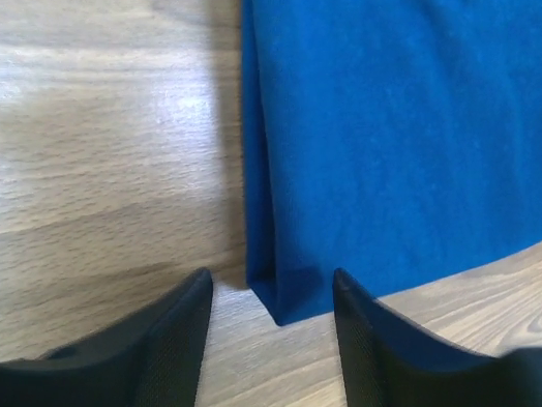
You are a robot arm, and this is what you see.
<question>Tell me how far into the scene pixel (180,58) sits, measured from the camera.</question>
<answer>It's 150 mm away.</answer>
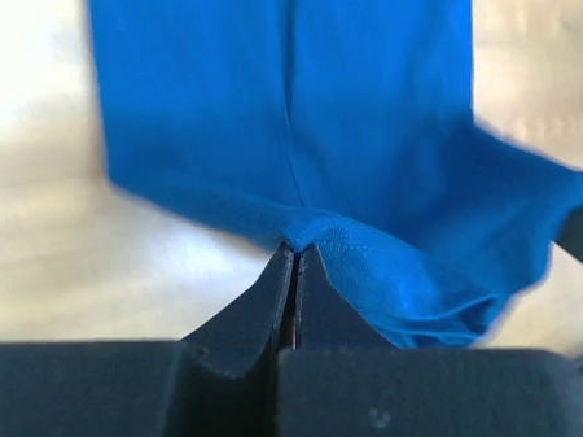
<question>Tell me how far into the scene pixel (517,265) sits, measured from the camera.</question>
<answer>It's 196 mm away.</answer>
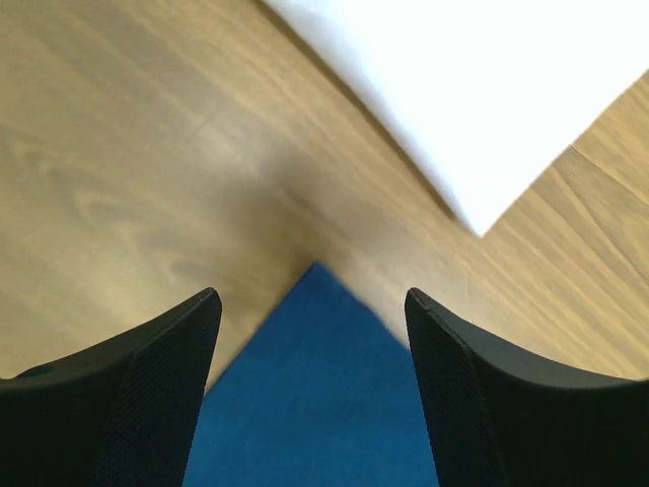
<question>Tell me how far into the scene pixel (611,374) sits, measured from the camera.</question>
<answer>It's 229 mm away.</answer>
